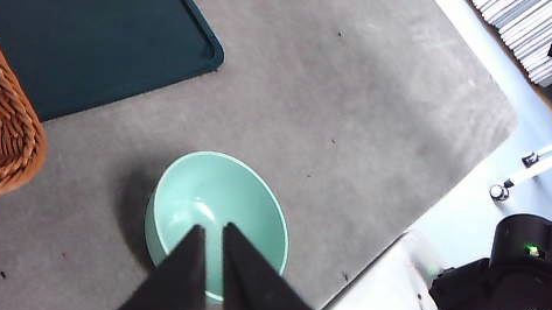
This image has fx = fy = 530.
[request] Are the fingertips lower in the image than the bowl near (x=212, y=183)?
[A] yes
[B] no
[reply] A
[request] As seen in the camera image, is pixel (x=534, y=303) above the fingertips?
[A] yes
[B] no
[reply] B
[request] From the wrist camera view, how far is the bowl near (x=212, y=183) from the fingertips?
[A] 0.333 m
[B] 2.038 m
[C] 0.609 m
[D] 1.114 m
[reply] A
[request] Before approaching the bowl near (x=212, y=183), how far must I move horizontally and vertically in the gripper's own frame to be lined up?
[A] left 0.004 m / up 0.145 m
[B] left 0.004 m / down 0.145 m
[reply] B
